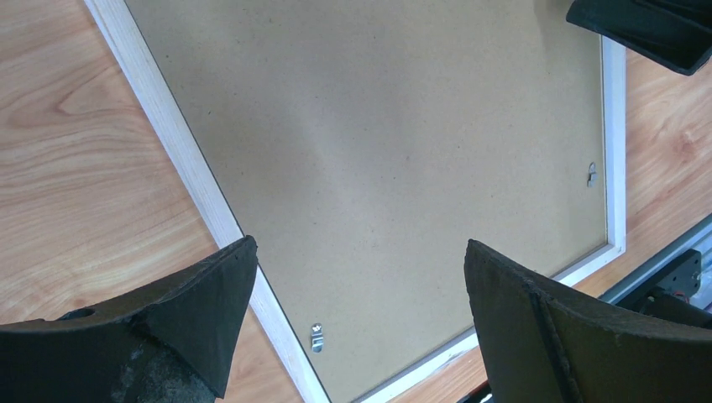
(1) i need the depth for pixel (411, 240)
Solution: About 285 mm from the camera.
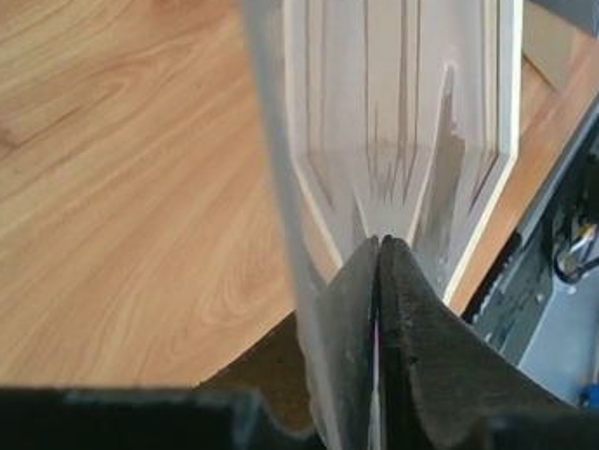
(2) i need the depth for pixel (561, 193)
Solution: About 631 mm from the camera.
